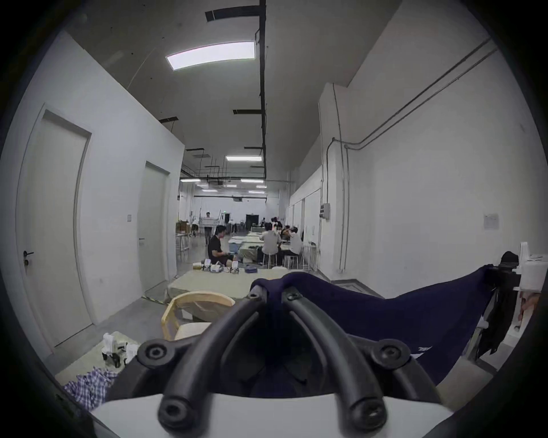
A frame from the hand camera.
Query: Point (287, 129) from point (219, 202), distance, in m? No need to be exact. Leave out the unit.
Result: 4.05
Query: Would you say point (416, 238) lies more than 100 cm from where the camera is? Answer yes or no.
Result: Yes
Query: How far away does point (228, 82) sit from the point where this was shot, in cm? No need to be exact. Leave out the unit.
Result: 314
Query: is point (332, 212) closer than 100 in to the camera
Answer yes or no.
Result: No
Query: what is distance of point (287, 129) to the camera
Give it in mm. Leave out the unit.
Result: 5352
